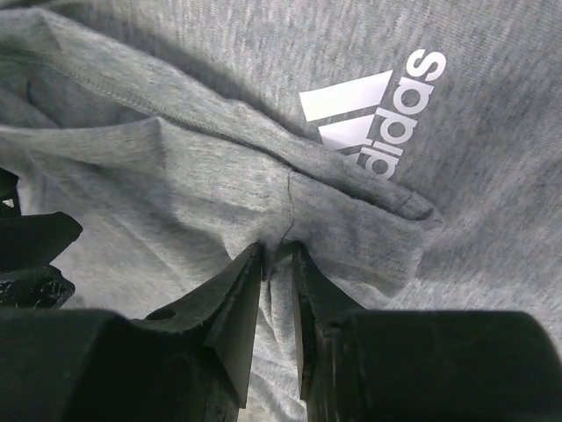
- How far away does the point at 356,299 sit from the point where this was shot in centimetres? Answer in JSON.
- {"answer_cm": 14.8}
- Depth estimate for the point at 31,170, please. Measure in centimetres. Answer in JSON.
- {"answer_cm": 18.0}
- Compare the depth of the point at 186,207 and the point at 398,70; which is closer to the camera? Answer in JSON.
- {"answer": "point at 398,70"}
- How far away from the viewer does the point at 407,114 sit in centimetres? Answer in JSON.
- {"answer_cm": 10.1}
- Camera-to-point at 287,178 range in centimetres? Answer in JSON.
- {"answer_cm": 12.3}
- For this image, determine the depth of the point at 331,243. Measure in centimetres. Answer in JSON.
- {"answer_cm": 13.3}
